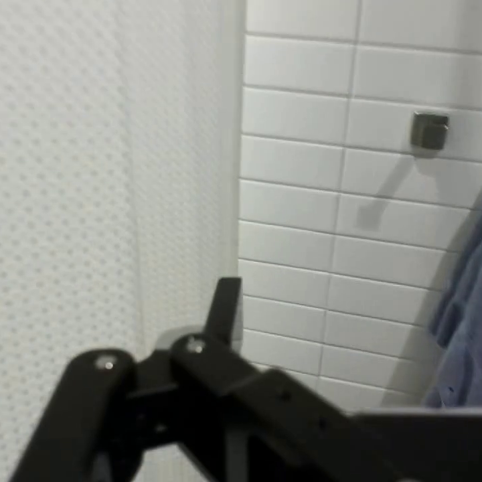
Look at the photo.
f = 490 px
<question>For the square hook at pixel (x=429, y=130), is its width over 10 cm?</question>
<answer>no</answer>
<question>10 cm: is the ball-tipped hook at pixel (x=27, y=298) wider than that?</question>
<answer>not found</answer>
